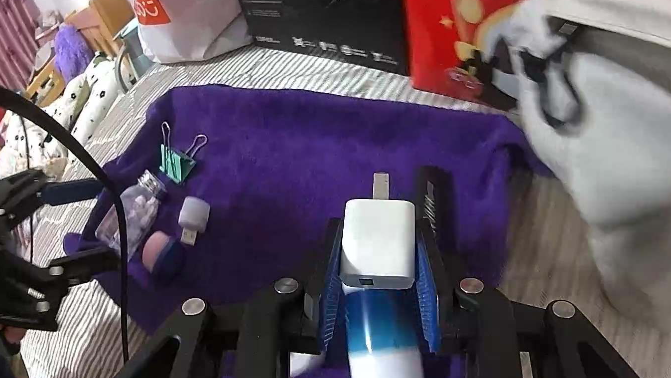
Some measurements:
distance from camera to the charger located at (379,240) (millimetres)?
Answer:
101 mm or so.
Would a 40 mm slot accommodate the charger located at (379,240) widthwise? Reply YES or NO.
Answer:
YES.
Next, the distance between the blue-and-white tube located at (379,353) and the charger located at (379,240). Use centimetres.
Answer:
Estimated: 6.5 cm.
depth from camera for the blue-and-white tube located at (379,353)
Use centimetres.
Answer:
Estimated at 11.9 cm.
